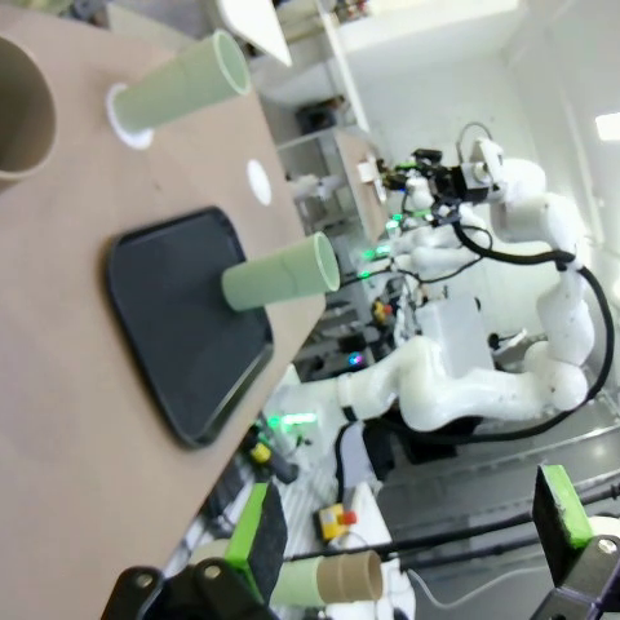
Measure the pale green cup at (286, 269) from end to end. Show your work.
True span ≈ 17.9 cm
Endpoints: (221, 284), (336, 259)
Span in pixels = √((336 - 221)² + (284 - 259)²) = 118 px
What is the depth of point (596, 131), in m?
3.44
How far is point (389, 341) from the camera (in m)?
2.64
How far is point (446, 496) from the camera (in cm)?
392.1
